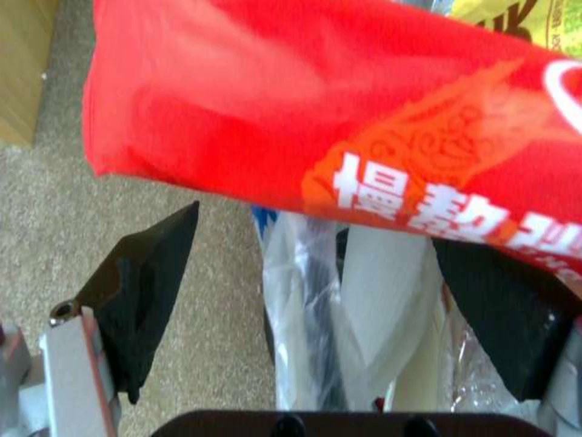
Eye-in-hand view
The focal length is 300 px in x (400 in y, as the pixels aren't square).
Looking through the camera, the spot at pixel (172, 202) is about 34.6 centimeters away.
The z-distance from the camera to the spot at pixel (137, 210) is 33.4 centimeters.
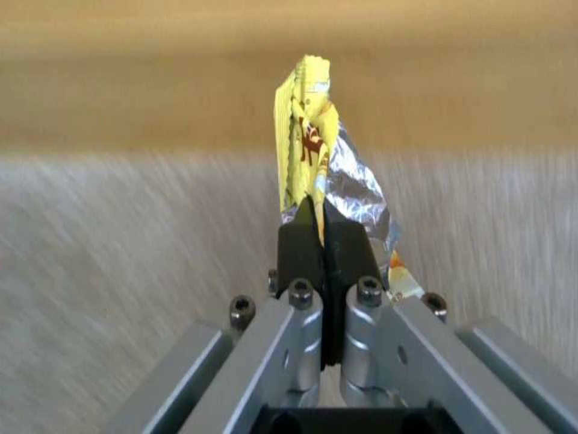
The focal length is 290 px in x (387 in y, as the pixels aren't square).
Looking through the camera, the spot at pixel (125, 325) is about 25.8 centimeters away.
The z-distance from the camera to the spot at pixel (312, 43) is 23.7 centimeters.
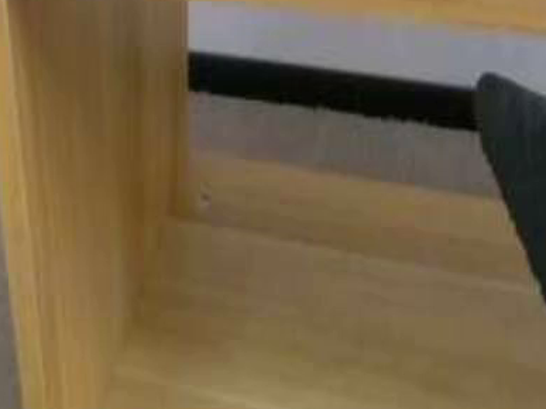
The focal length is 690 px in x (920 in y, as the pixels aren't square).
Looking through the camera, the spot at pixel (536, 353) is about 68.3 centimeters away.
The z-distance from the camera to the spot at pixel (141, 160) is 62.5 centimeters.
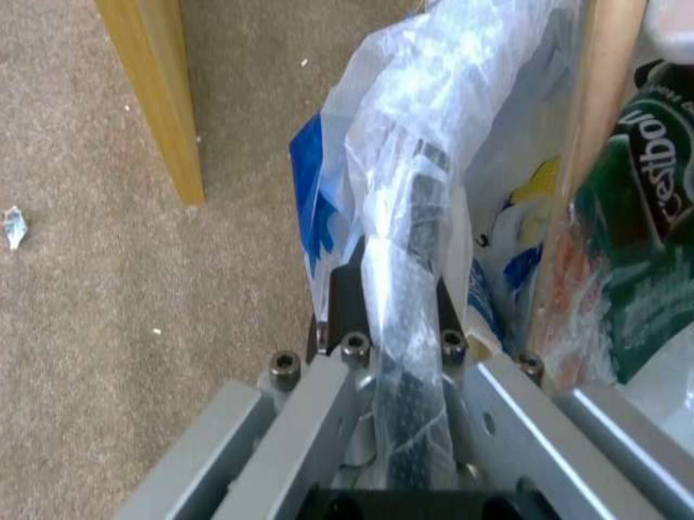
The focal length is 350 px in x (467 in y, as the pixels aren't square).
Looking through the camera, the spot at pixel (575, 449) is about 6.8 centimeters away.
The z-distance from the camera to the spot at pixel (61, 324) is 36.2 centimeters.
